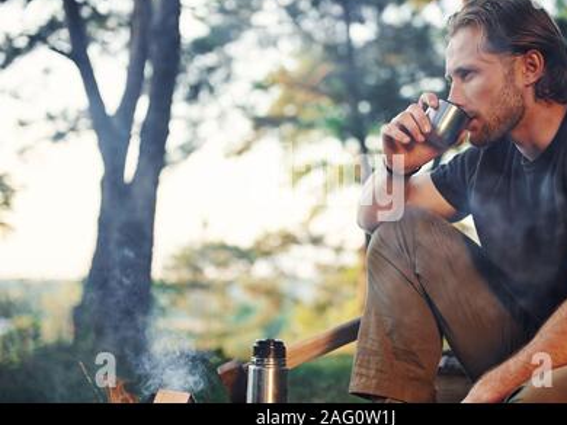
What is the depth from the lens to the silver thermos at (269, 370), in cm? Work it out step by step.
Opposite edges: (268, 338), (266, 403)
Real size parallel to the image plane ≈ 12.6 cm
Apparent size = √((268 - 266)² + (403 - 338)²) = 65 px
Focal length ≈ 780 px
Distance = focal length × real size / apparent size = 780 × 12.6 / 65 = 151.2 cm
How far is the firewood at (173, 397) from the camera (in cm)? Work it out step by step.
Opposite edges: (153, 396), (193, 396)
Real size parallel to the image plane ≈ 8.9 cm
Apparent size = 193 - 153 = 40 px
Distance = focal length × real size / apparent size = 780 × 8.9 / 40 = 173.6 cm
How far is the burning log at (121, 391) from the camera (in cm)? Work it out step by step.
Opposite edges: (107, 398), (138, 398)
Real size parallel to the image plane ≈ 8.1 cm
Apparent size = 138 - 107 = 31 px
Distance = focal length × real size / apparent size = 780 × 8.1 / 31 = 203.8 cm
